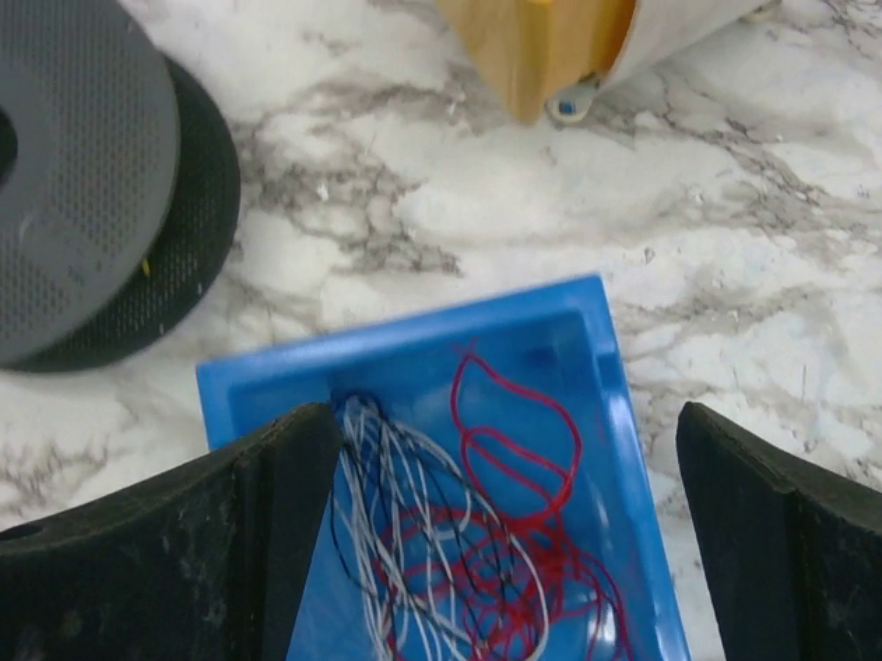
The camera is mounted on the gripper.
**If the black perforated spool at [157, 299] were knocked straight sideways toward the farther of the photo's left and right edges, which edge would it head for, right or left?**
Right.

**To move the grey perforated spool at [38, 250] off the picture by the shortest route, should it be slid right or left?**
Left.

